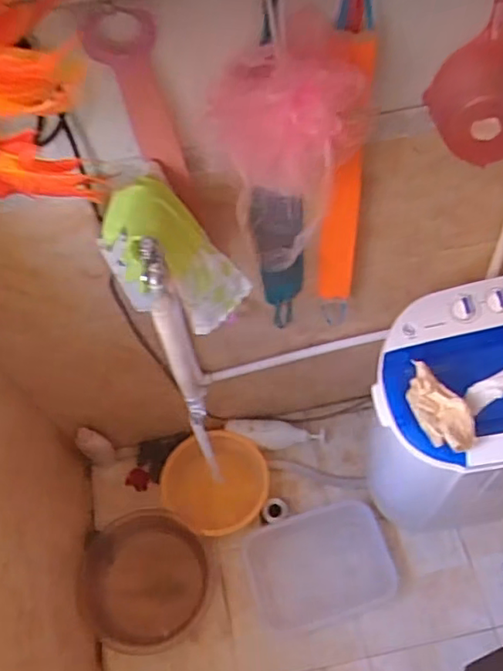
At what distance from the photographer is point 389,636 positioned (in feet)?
4.169

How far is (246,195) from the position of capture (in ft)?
2.405

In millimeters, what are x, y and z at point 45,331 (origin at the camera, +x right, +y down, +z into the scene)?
(-364, -6, 1055)

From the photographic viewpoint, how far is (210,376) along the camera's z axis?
1.287 m

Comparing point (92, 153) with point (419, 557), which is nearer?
point (92, 153)

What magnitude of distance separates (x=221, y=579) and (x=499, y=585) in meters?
0.633

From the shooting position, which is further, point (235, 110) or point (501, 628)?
point (501, 628)

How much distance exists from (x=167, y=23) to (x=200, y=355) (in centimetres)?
74.1

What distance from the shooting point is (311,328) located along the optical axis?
1.254 meters

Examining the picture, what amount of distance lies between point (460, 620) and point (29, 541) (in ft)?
3.081

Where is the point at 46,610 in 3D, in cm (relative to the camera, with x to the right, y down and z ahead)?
(-40.1, 53.9, 113.9)

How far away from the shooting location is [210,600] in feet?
4.163

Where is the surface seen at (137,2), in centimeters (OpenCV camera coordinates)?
(-10.7, -31.3, 57.6)

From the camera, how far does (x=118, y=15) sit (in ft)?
1.973

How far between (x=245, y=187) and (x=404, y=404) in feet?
1.633

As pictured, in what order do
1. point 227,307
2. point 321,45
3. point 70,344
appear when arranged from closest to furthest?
point 321,45 → point 227,307 → point 70,344

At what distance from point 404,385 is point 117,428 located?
697 mm

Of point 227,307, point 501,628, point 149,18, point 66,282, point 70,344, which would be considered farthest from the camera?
point 501,628

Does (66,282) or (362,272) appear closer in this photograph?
(66,282)

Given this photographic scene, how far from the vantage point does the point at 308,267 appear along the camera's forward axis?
3.456 ft

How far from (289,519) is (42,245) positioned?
814 mm

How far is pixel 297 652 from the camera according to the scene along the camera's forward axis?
4.114 feet

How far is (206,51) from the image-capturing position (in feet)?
2.189
